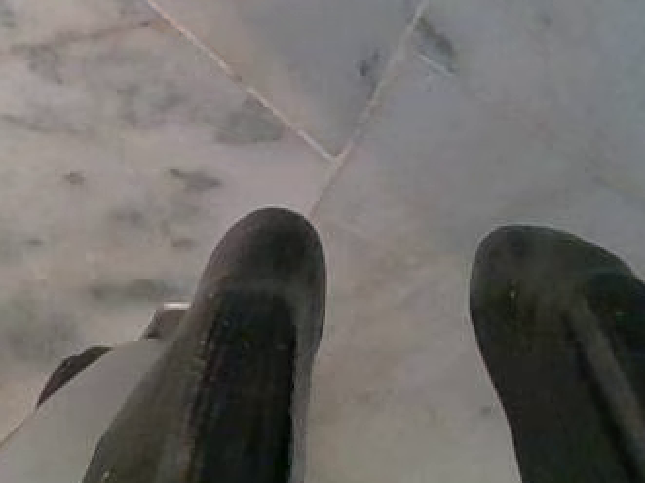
Question: What's the distance from my viewpoint to the point at column 435, row 100, in cm? A rough figure will do. Spell it out.
Answer: Sixty-one centimetres.

Question: Distance from the point at column 359, row 365 to the point at column 75, row 12, in cm? A rough figure will do. Spell it out.
Answer: Thirty-six centimetres.

Question: How far is the point at column 495, row 71 from where the picture was taken, in cm? A rough figure will do. Spell it out.
Answer: Sixty-one centimetres.

Question: How distant is the point at column 345, row 260 from the point at column 113, row 328, in cm? A rough figure will do. Spell it out.
Answer: Nineteen centimetres.

Question: I'm wondering how far the point at column 234, row 61 is from the point at column 495, row 71. Give it in cm. A rough figure will do. Spell it out.
Answer: Twenty centimetres.

Question: Say the depth of the point at column 75, row 12. Give it in cm. A rough figure will do. Spell it out.
Answer: Sixty-one centimetres.

Question: depth of the point at column 359, row 365
Give it in cm. A rough figure will do. Spell it out.
Answer: Sixty-three centimetres.

Question: What's the distance to the point at column 113, row 328 from the camera position, in cm? A rough figure will do. Spell it out.
Answer: Sixty-three centimetres.

